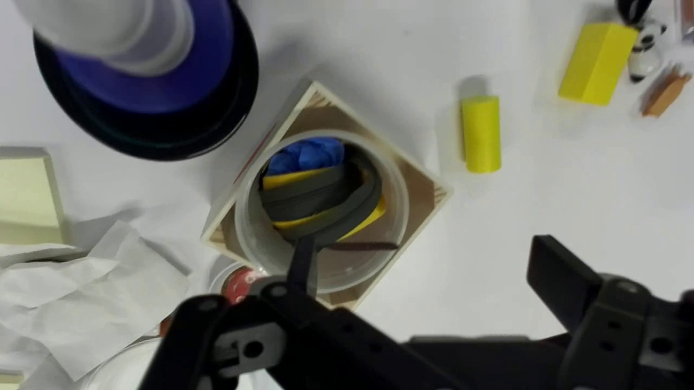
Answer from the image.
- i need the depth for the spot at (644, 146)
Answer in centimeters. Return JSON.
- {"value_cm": 39.3}
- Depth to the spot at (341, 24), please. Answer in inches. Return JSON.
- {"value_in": 11.8}
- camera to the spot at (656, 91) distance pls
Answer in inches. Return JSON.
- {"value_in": 14.6}
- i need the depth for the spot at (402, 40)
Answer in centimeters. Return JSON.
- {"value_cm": 31.2}
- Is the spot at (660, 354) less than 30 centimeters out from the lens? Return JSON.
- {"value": true}
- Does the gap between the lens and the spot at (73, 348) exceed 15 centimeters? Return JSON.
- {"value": true}
